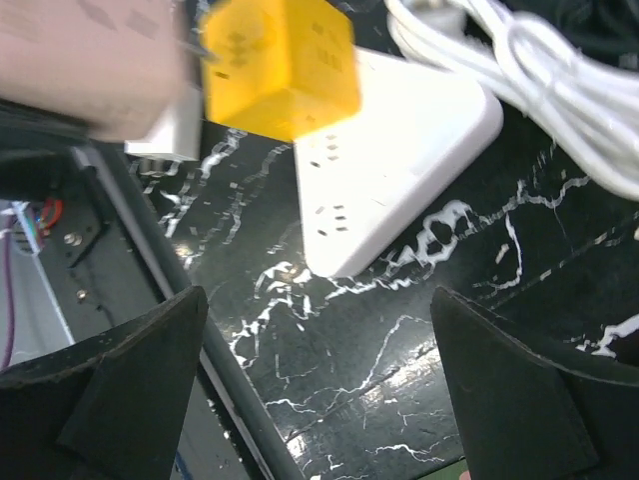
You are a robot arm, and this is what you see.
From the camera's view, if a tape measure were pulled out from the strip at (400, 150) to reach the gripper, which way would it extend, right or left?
left
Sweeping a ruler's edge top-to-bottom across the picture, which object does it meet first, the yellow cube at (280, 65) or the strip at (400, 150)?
the yellow cube
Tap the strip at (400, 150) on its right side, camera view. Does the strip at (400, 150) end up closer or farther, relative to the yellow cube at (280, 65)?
closer
